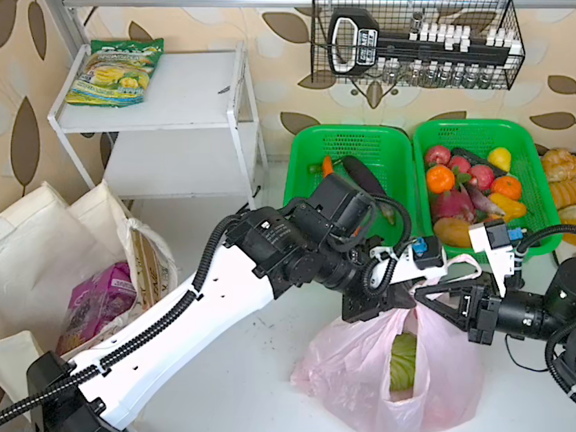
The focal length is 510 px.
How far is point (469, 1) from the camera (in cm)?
92.1
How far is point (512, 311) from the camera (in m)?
0.618
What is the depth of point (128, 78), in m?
0.853
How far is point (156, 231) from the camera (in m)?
0.786
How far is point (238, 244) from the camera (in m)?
0.497
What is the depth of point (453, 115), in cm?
117.3
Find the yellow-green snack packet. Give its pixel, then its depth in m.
(116, 74), 0.854 m
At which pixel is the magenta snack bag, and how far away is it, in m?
(110, 291), 0.838 m
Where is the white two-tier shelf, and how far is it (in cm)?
(195, 130), 82.5 cm
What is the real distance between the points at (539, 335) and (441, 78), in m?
0.478
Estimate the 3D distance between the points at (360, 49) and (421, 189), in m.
0.327
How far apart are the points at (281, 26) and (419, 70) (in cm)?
29.7
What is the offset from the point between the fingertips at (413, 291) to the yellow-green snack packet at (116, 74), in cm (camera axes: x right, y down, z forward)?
-47.4, -33.5, 18.9
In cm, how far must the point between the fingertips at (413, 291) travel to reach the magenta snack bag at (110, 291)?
50.7
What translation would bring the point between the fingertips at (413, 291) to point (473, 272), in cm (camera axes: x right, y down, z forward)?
7.4, -2.7, -1.9
